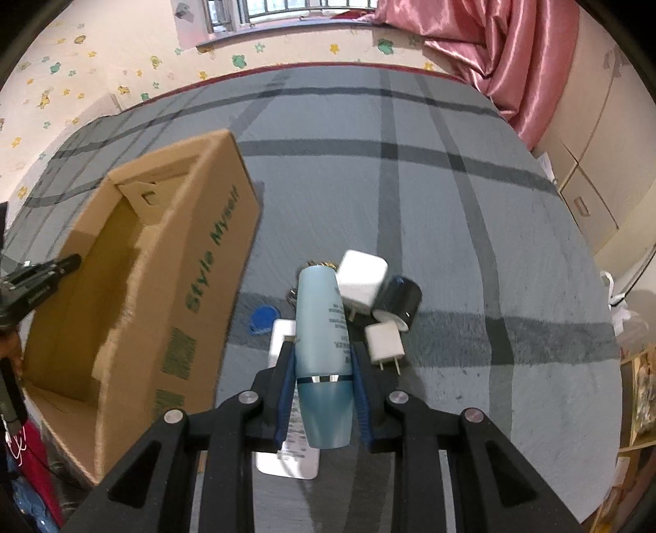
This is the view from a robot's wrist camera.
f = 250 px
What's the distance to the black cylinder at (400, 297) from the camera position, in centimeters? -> The range from the camera to the black cylinder at (400, 297) is 20.6 centimeters.
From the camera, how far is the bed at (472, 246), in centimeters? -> Relative to the camera, the bed at (472, 246) sits at a depth of 25.5 centimeters.
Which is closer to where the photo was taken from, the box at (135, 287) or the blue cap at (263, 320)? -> Measured from the camera, the closer of the box at (135, 287) and the blue cap at (263, 320) is the box.
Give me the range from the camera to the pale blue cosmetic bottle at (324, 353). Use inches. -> Looking through the camera, the pale blue cosmetic bottle at (324, 353) is about 4.2 inches away.
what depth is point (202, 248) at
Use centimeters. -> Relative to the camera, point (202, 248) sits at a depth of 17.7 centimeters.
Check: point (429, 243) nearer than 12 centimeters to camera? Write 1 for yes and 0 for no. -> 0
